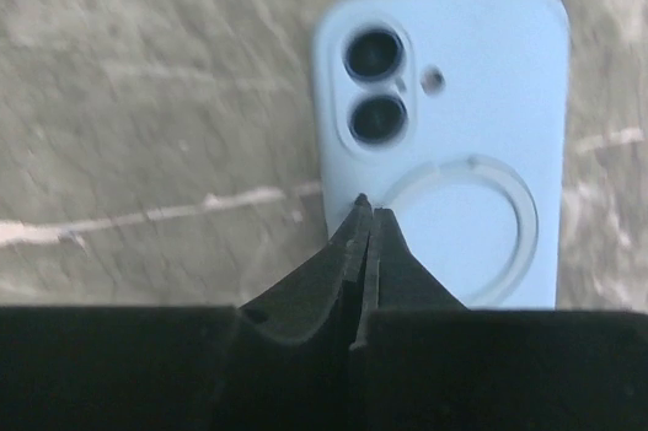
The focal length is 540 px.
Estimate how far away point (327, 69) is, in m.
0.146
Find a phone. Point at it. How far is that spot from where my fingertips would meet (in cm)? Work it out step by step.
Where the fingertips would meet: pixel (371, 221), depth ≈ 14.9 cm
Phone: pixel (438, 59), depth ≈ 15.2 cm
Ahead = object depth - fingertip depth = 15.2 - 14.9 = 0.3 cm
Right of the fingertips ≈ 1.9 cm
Down from the fingertips ≈ -4.6 cm
Distance = √(ahead² + right² + down²) = √(0.3² + 1.9² + (-4.6)²) = 5.0 cm
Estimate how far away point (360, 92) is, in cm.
14.8
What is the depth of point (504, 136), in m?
0.164
